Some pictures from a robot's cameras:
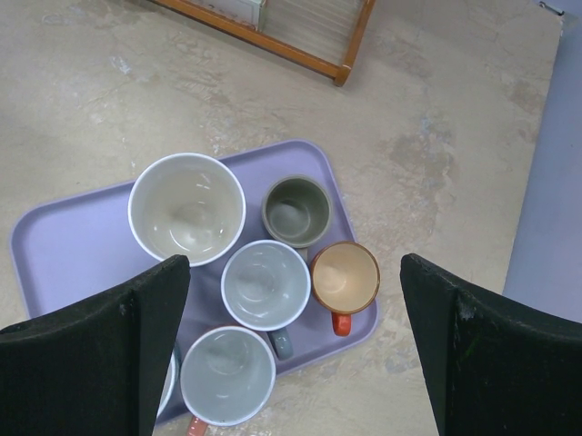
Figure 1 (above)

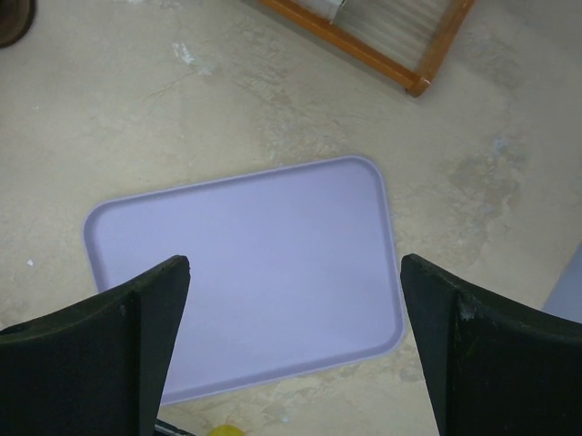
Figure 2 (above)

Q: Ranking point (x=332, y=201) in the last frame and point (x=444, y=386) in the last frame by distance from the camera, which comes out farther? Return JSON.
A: {"answer": "point (x=332, y=201) in the last frame"}
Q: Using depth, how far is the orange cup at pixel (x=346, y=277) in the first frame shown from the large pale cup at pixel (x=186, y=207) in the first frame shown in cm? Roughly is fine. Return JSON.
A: {"answer_cm": 17}
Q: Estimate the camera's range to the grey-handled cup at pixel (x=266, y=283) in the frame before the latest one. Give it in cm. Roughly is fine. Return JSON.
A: {"answer_cm": 35}
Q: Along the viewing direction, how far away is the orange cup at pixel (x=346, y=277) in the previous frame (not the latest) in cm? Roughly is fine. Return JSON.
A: {"answer_cm": 36}
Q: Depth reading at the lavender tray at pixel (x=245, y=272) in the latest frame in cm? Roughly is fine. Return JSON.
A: {"answer_cm": 38}
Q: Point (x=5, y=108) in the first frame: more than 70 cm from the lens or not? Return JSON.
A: {"answer": false}
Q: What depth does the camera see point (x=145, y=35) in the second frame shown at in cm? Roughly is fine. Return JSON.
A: {"answer_cm": 34}
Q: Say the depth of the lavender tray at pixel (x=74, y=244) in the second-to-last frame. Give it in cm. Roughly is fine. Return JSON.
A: {"answer_cm": 33}
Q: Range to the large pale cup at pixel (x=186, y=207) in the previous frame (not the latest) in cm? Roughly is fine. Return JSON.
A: {"answer_cm": 35}
